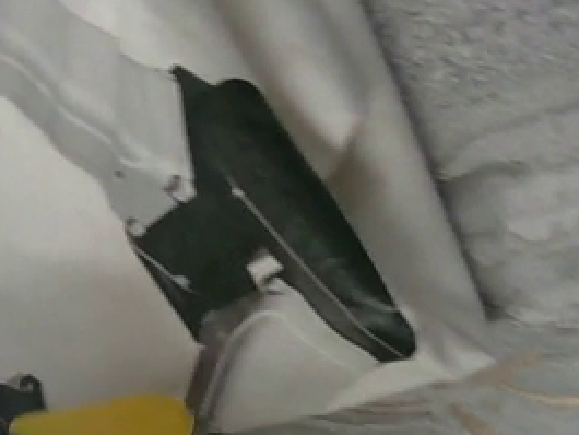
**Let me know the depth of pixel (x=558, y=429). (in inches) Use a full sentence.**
The picture puts pixel (x=558, y=429) at a depth of 8.0 inches.

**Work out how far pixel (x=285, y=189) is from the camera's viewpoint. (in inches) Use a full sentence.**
The estimated depth of pixel (x=285, y=189) from the camera is 7.2 inches.

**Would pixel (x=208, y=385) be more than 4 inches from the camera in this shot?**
Yes.

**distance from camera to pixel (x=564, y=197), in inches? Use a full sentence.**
The distance between the lens and pixel (x=564, y=197) is 7.5 inches.

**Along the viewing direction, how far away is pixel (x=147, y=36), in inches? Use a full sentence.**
The distance between the lens and pixel (x=147, y=36) is 7.4 inches.

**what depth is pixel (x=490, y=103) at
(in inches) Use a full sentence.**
From the viewpoint of this photo, pixel (x=490, y=103) is 7.7 inches away.

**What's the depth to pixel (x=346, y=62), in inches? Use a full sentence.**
The picture puts pixel (x=346, y=62) at a depth of 7.7 inches.

